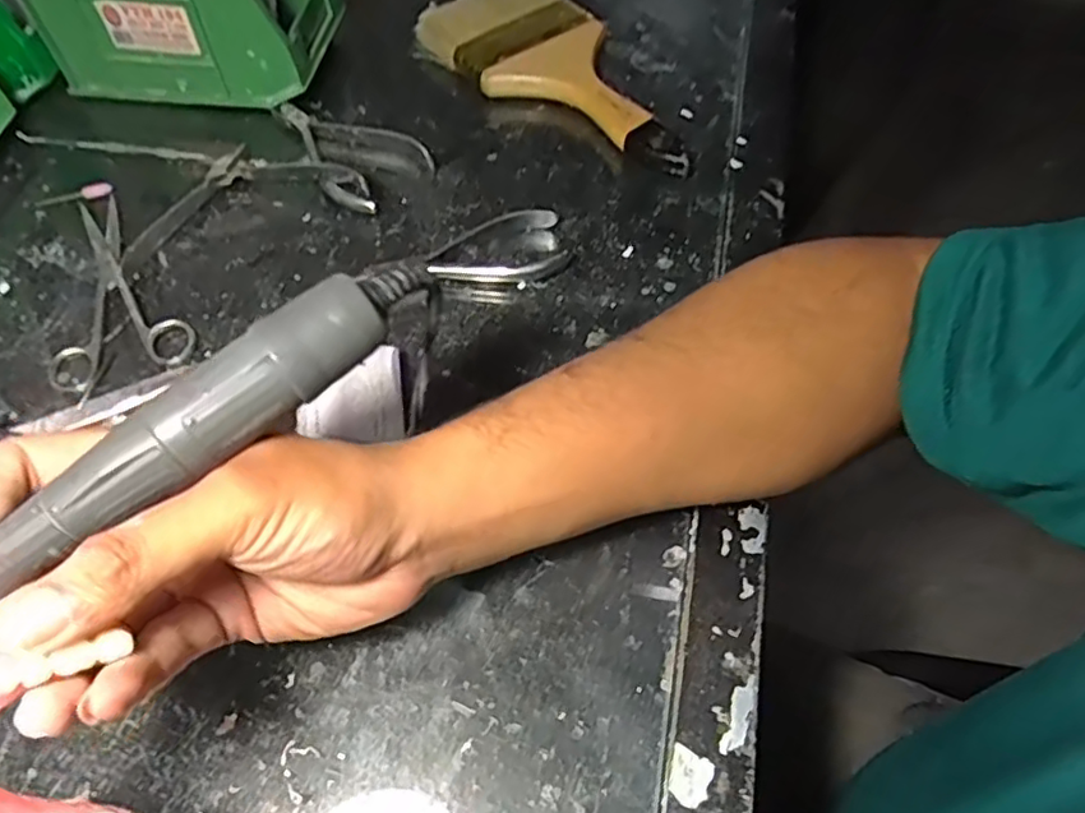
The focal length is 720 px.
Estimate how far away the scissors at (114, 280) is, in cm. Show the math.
Edges: (80, 196), (80, 404)
True size across the line of sight ≈ 11.5 cm
Size in the image = 404 − 196 = 208 px
Distance from the camera = focal length × true size ÷ size in the image = 720 × 11.5 ÷ 208 = 39.8 cm
